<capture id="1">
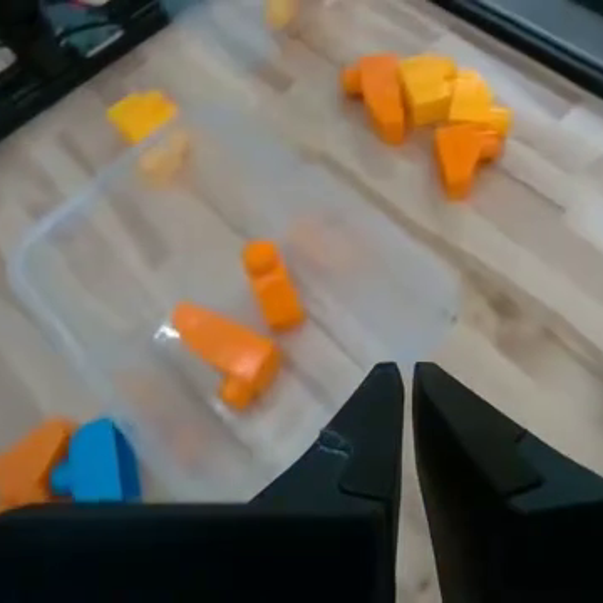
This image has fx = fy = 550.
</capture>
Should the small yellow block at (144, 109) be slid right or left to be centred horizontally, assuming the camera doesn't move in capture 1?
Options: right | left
right

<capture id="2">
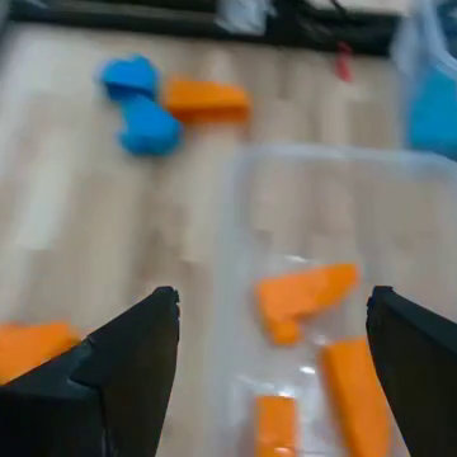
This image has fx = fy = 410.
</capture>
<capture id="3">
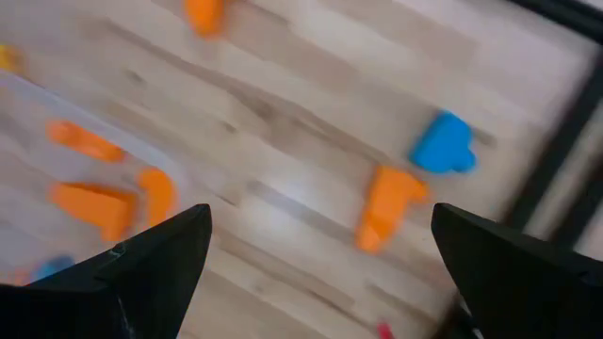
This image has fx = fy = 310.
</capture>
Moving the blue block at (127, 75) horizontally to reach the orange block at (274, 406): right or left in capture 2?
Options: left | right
right

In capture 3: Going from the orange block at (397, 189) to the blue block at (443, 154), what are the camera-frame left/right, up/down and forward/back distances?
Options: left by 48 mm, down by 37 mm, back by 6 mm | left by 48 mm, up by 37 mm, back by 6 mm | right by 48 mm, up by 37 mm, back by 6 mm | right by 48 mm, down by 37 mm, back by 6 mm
right by 48 mm, up by 37 mm, back by 6 mm

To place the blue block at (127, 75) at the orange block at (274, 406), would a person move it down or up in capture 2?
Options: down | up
down

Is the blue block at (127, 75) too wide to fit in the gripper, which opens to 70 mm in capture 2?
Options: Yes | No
No

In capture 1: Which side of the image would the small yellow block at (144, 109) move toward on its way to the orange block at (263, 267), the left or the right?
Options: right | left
right

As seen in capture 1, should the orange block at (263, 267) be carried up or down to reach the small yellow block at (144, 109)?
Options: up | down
up

